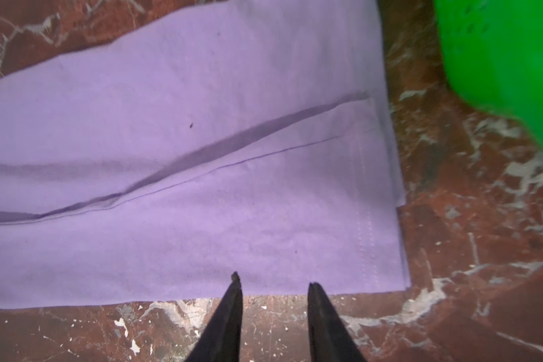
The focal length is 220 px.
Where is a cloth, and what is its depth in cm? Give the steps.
Position in the image: (186, 153)
Edges: (174, 13), (186, 298)
Apparent size = √((186 - 174)² + (298 - 13)²) = 285 px
True size ≈ 20.5 cm
Depth = focal length × true size / apparent size = 220 × 20.5 / 285 = 15.8 cm
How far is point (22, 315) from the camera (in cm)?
22.0
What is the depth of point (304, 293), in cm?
16.3
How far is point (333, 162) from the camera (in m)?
0.150
